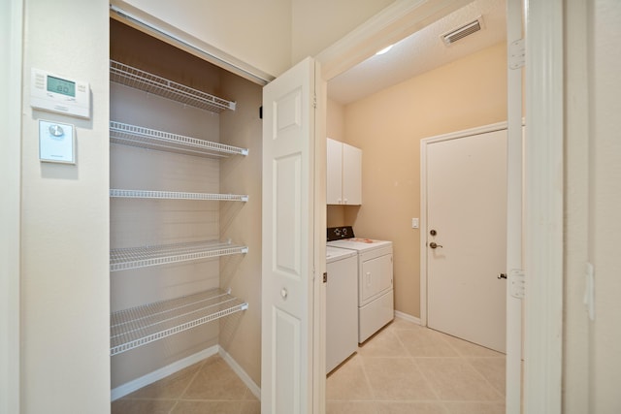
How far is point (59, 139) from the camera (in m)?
0.77
